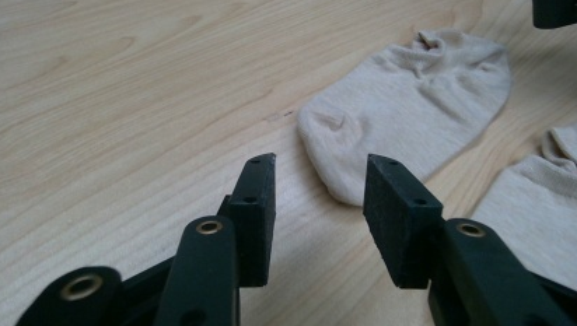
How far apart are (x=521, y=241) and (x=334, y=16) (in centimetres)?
19.5

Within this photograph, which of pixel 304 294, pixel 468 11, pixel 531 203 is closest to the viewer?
pixel 304 294

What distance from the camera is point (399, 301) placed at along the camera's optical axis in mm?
122

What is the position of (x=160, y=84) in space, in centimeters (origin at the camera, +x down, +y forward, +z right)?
(-4.7, 18.3, -7.7)

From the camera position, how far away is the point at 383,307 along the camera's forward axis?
0.121 meters

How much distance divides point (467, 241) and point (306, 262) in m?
0.076

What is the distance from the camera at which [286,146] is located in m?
0.163

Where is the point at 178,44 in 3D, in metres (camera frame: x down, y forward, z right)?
(-0.080, 0.205, -0.074)

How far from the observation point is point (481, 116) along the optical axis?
183 millimetres

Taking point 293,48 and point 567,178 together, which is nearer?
point 567,178

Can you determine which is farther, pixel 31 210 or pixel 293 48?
pixel 293 48

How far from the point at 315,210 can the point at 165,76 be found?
0.124 metres

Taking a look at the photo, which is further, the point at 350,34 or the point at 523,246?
the point at 350,34

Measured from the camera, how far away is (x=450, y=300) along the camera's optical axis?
65mm

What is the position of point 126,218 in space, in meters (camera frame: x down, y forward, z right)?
(0.025, 0.135, -0.072)

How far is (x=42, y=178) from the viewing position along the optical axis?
143 millimetres

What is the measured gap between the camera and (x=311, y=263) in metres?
0.129

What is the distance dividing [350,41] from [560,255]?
0.570 feet

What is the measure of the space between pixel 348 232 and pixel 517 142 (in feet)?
0.400

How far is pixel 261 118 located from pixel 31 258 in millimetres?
120

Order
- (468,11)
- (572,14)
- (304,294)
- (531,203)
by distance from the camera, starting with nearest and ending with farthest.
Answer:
(304,294) → (531,203) → (572,14) → (468,11)

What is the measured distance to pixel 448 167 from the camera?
6.37 inches

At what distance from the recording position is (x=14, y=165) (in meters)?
0.146
